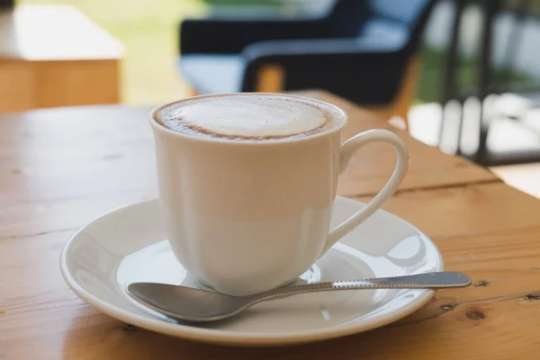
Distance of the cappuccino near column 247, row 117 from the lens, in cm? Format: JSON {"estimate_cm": 42.3}
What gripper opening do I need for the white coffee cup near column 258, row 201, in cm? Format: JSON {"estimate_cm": 7.9}
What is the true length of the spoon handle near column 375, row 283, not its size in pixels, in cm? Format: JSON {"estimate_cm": 8.8}
